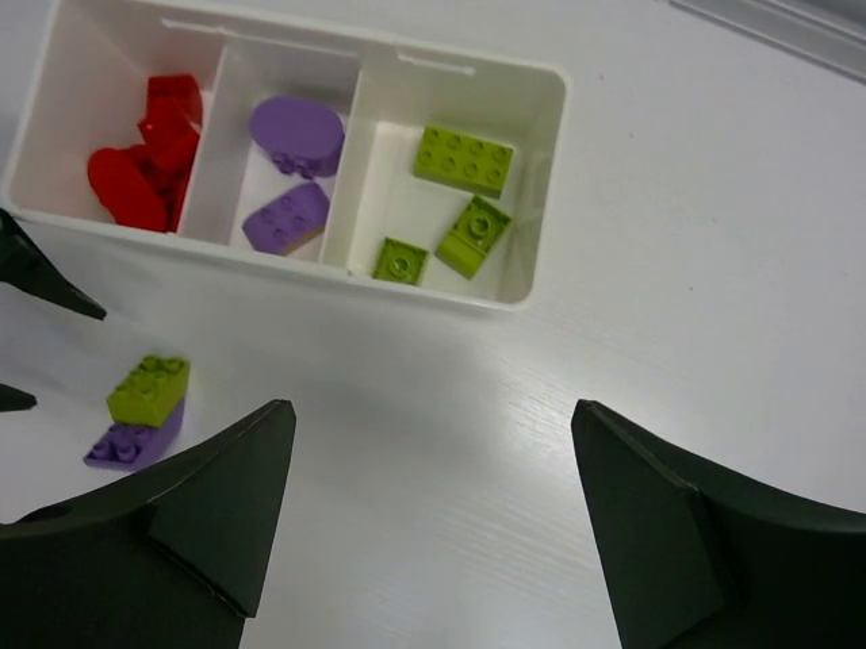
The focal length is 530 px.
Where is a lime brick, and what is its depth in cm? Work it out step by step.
Position in the image: (452, 158)
Edge pixels: (418, 149), (507, 174)
Apparent span = sqrt((507 - 418)**2 + (174 - 149)**2) = 92 px
True span ~ 6.4 cm
Distance = focal length * true span / apparent span = 530 * 6.4 / 92 = 36.9 cm
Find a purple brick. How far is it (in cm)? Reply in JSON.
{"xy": [130, 446], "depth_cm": 32.4}
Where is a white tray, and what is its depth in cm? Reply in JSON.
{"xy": [393, 87], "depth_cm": 34.0}
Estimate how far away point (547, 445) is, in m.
0.37
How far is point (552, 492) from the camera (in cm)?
36.4
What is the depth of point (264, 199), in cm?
37.9
